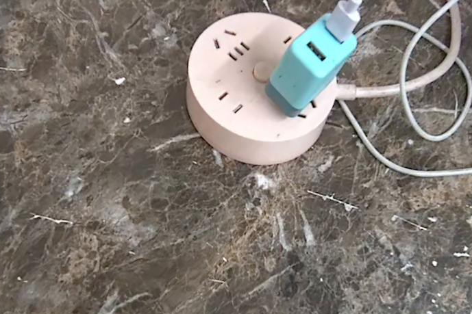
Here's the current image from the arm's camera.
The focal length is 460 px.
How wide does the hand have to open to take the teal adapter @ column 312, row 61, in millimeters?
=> about 29 millimeters
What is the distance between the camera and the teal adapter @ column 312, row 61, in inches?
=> about 9.9 inches
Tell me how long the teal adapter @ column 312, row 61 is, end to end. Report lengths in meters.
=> about 0.051 meters
